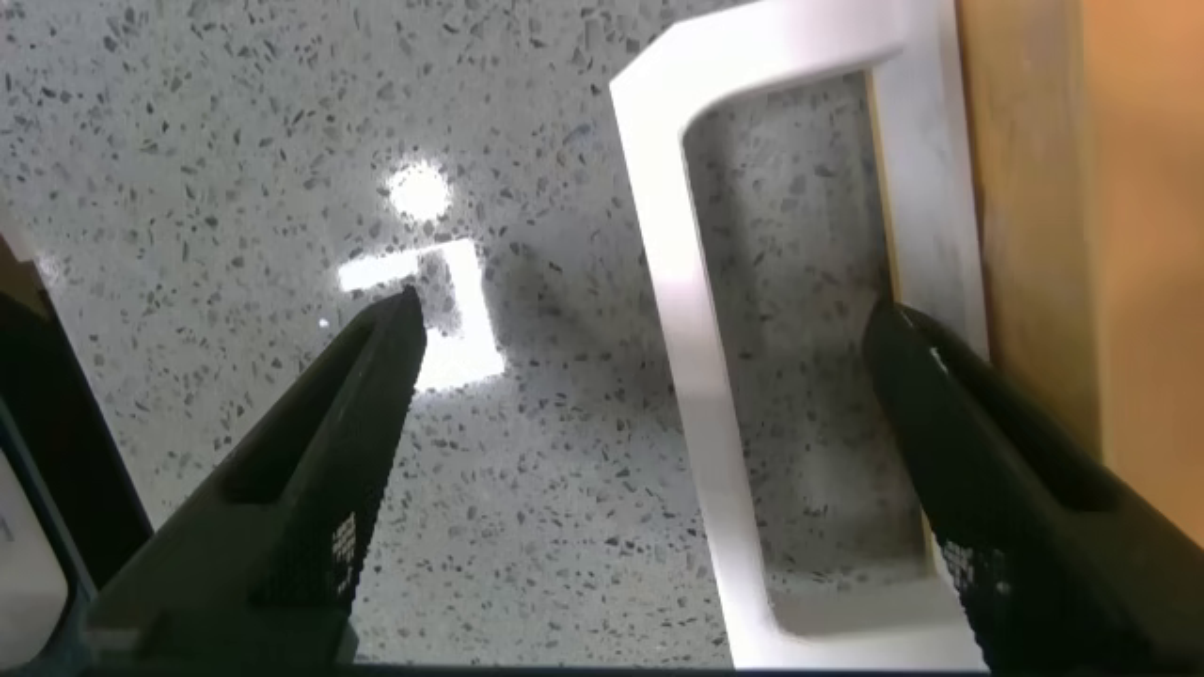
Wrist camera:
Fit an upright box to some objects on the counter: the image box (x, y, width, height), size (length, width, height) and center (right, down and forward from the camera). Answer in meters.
black plastic part: [87, 288, 338, 383]; [0.036, 0.019, 0.112]; [-0.040, 0.014, 0.112] m

